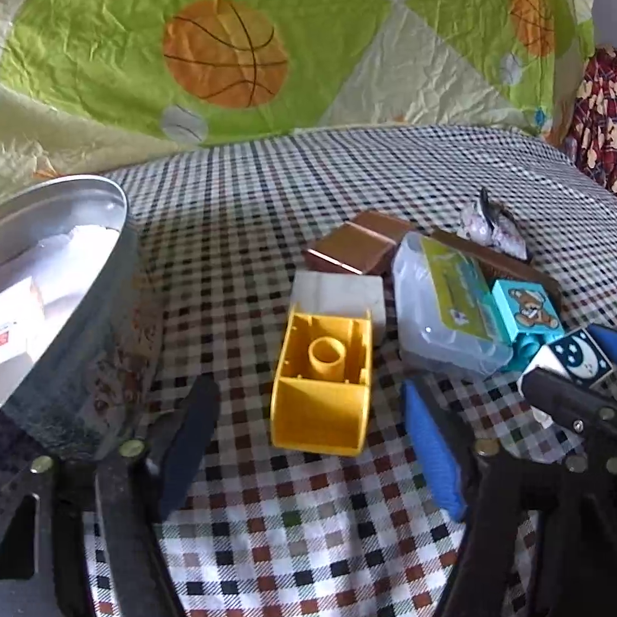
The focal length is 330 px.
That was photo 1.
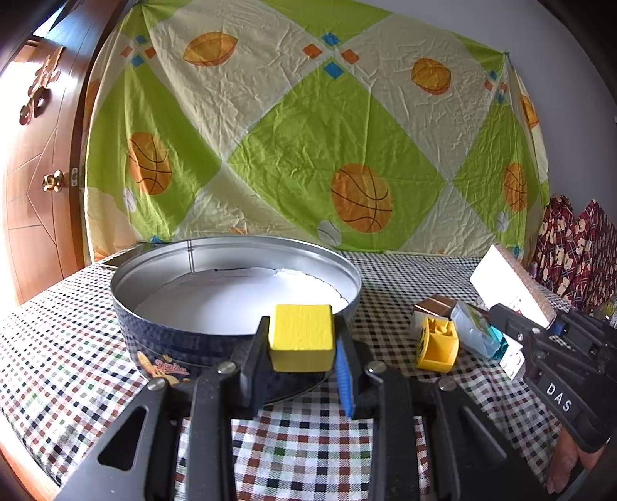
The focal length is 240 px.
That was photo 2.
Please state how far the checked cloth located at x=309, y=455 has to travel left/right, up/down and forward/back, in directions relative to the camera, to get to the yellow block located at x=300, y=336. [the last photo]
0.5 centimeters to the left, 8.8 centimeters up, 1.2 centimeters back
